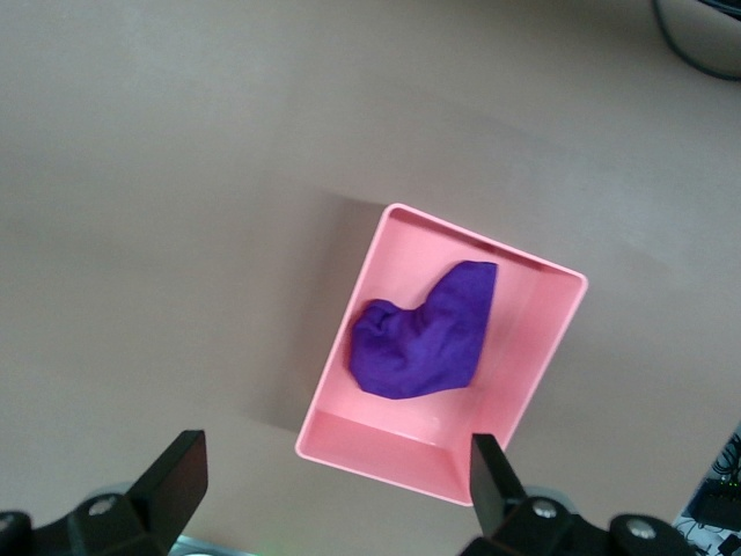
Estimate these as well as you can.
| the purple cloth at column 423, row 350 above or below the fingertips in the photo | above |
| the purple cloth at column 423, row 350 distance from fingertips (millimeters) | 426 |
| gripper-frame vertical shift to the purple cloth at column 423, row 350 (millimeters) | down by 80 |
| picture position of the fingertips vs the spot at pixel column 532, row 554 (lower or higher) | higher |
